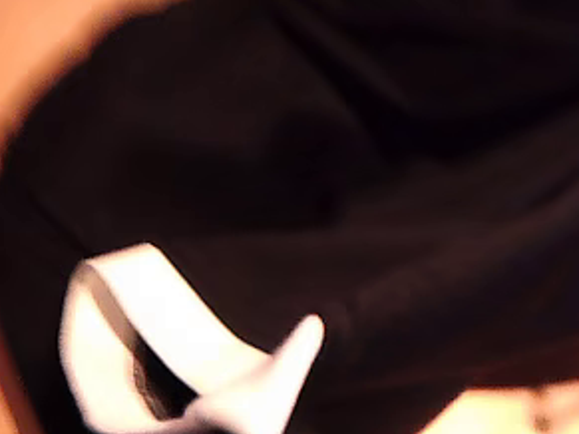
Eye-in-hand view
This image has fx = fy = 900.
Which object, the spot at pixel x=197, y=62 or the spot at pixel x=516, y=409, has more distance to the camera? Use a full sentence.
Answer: Between the spot at pixel x=197, y=62 and the spot at pixel x=516, y=409, the one lying at greater depth is the spot at pixel x=197, y=62.
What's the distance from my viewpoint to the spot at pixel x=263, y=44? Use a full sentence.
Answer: By my estimate, the spot at pixel x=263, y=44 is 20.0 inches from the camera.
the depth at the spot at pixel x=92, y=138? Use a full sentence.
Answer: Relative to the camera, the spot at pixel x=92, y=138 sits at a depth of 18.9 inches.
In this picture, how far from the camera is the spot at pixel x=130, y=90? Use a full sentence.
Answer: The estimated depth of the spot at pixel x=130, y=90 from the camera is 19.5 inches.
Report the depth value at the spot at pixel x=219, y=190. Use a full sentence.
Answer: The range from the camera to the spot at pixel x=219, y=190 is 18.3 inches.
